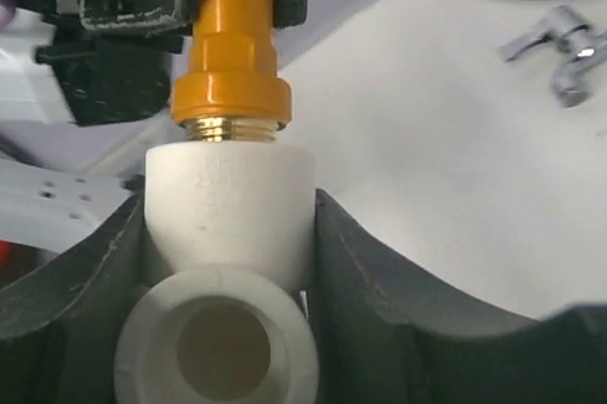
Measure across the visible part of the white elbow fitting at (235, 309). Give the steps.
True span ≈ 2.8 cm
Opposite edges: (134, 309), (299, 309)
Span in the image = 299 − 134 = 165 px
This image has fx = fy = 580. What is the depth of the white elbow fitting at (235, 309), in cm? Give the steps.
Depth = focal length × true span / span in the image = 580 × 2.8 / 165 = 9.8 cm
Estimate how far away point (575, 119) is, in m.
0.442
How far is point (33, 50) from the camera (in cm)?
31.0
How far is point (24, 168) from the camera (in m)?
0.445
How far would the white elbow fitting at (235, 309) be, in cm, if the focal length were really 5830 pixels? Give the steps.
Depth = focal length × true span / span in the image = 5830 × 2.8 / 165 = 98.9 cm
